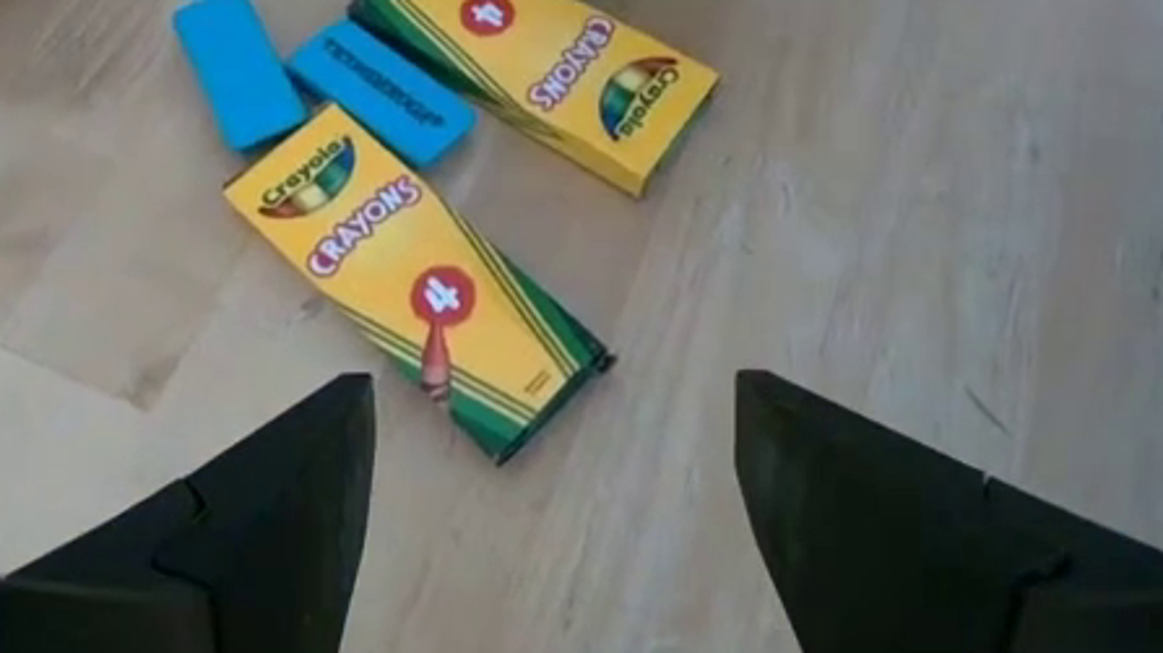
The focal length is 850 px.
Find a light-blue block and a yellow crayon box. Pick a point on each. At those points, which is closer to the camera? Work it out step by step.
Light-blue block: at (251, 92), depth ≈ 22.3 cm
Yellow crayon box: at (482, 339), depth ≈ 18.7 cm
Compare the depths: 18.7 < 22.3
Closer: yellow crayon box
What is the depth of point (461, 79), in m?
0.224
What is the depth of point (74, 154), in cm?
23.0
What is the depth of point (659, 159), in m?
0.211
